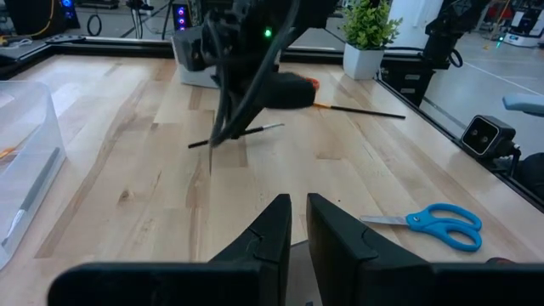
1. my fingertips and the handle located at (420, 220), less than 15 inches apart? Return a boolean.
True
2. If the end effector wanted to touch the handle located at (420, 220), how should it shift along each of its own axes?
5.1 inches to the right, 3.6 inches down, 5.1 inches forward
